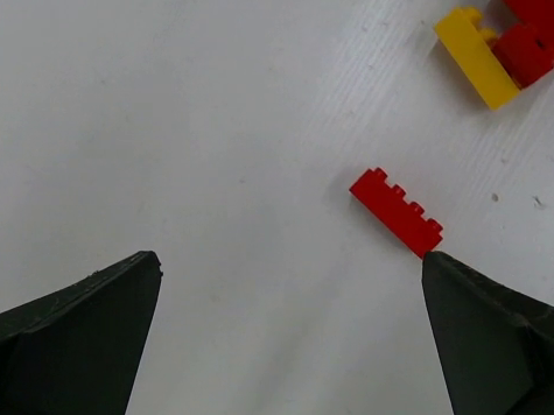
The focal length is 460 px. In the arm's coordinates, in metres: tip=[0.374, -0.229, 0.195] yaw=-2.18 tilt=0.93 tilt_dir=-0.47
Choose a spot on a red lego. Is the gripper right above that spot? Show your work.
Red lego: at (416, 231)
Where the gripper would land: (343, 240)
Error right in the picture ≈ 0.049 m
Error up in the picture ≈ 0.007 m
Picture right, in the arm's axes = (cos(yaw), sin(yaw)) = (cos(-2.18), sin(-2.18)) = (-0.572, -0.820)
Picture up, in the arm's axes = (-sin(yaw), cos(yaw)) = (0.820, -0.572)
Move = error right · picture right + error up · picture up = 0.049 · (-0.572, -0.820) + 0.007 · (0.820, -0.572) = (-0.022, -0.044) m
Goal = tip + move = (0.374, -0.229) + (-0.022, -0.044) = (0.352, -0.273) m
Length of the move = √((-0.022)² + (-0.044)²) = 0.049 m
Lined up (within 0.02 m)? 0.049 ≥ 0.02, so no
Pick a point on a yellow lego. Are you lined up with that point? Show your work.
Yellow lego: at (467, 42)
Where the gripper would land: (343, 240)
Error right in the picture ≈ 0.080 m
Error up in the picture ≈ 0.119 m
Picture right, in the arm's axes = (cos(yaw), sin(yaw)) = (cos(-2.18), sin(-2.18)) = (-0.572, -0.820)
Picture up, in the arm's axes = (-sin(yaw), cos(yaw)) = (0.820, -0.572)
Move = error right · picture right + error up · picture up = 0.080 · (-0.572, -0.820) + 0.119 · (0.820, -0.572) = (0.052, -0.134) m
Goal = tip + move = (0.374, -0.229) + (0.052, -0.134) = (0.426, -0.363) m
Length of the move = √(0.052² + (-0.134)²) = 0.144 m
Lined up (within 0.02 m)? 0.144 ≥ 0.02, so no
